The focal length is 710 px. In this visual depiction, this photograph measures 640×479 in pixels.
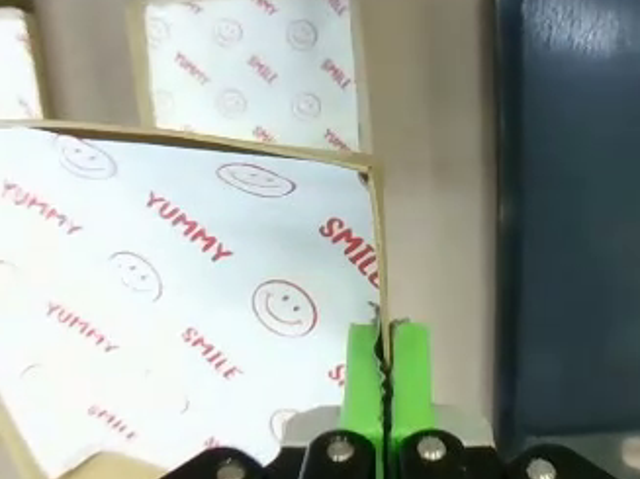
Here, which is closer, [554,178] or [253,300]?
[253,300]

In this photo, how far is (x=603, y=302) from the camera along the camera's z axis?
17.53 inches

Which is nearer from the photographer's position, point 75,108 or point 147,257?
point 147,257

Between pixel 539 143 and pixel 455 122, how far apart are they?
0.052m

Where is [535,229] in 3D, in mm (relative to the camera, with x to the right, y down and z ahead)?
(134, -5, 429)

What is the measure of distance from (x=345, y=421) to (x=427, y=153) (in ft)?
1.051

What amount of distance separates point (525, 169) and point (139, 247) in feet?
0.982

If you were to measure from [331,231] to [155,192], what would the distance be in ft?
0.135

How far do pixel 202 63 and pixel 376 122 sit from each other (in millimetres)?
111

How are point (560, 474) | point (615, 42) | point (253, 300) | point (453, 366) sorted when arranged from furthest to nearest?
point (453, 366)
point (615, 42)
point (253, 300)
point (560, 474)

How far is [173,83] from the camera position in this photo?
1.385ft

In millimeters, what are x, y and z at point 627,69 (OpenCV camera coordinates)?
(178, -97, 377)

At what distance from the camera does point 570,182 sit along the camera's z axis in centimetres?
41.2

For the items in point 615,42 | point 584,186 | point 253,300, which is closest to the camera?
point 253,300

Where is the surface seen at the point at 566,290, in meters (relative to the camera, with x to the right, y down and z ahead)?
(0.160, 0.035, 0.445)

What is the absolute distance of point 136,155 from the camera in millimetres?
154

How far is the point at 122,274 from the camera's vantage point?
6.81 inches

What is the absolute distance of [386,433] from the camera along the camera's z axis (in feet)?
0.399

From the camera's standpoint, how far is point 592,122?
0.394m

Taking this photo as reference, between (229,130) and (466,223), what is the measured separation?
0.519 ft

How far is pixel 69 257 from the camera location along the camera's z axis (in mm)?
176

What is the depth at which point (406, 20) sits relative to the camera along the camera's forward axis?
0.388 meters

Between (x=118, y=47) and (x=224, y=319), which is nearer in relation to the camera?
(x=224, y=319)
